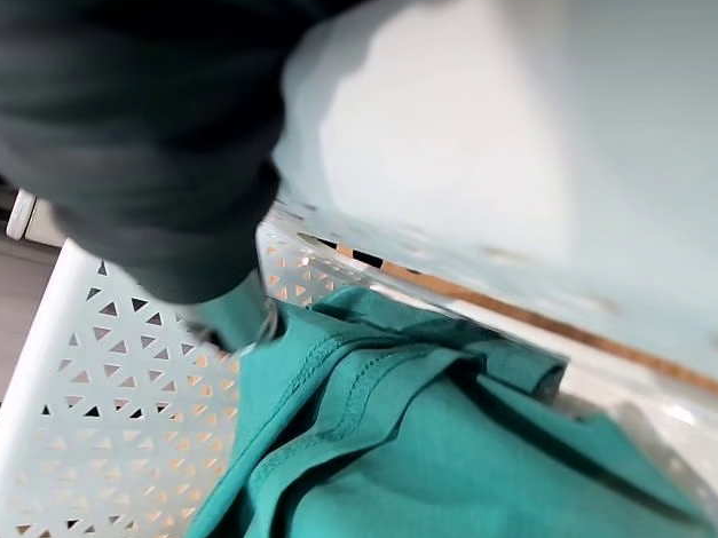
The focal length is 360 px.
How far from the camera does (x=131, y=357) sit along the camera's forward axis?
14.1 centimetres

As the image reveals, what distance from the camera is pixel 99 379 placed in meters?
0.135

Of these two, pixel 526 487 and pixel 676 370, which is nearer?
pixel 526 487

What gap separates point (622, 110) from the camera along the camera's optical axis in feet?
0.156

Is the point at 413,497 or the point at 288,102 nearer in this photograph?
the point at 288,102

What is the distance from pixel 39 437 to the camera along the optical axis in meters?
0.125

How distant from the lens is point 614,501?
0.266 feet

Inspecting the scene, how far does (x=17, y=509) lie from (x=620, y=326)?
20.6 centimetres

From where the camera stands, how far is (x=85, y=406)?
0.134 meters

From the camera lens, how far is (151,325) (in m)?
0.144

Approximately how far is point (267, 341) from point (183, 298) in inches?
1.47

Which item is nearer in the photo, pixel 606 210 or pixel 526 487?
pixel 606 210

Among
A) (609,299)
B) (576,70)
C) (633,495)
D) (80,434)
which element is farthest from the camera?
(80,434)

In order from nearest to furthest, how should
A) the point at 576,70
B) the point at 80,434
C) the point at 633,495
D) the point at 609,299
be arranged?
the point at 576,70 → the point at 609,299 → the point at 633,495 → the point at 80,434

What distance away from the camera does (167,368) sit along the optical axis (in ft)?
0.498

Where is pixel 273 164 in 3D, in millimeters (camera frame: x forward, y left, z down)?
(71, 17, -21)

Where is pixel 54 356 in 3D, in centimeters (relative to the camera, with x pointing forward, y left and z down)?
(12.2, 10.9, 3.1)

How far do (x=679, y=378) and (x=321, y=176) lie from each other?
0.119 metres

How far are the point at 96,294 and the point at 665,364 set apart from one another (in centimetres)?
18.9

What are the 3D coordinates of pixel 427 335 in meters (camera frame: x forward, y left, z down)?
(0.137, -0.026, 0.026)

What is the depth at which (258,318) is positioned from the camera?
0.098m

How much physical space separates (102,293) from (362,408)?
0.343 feet
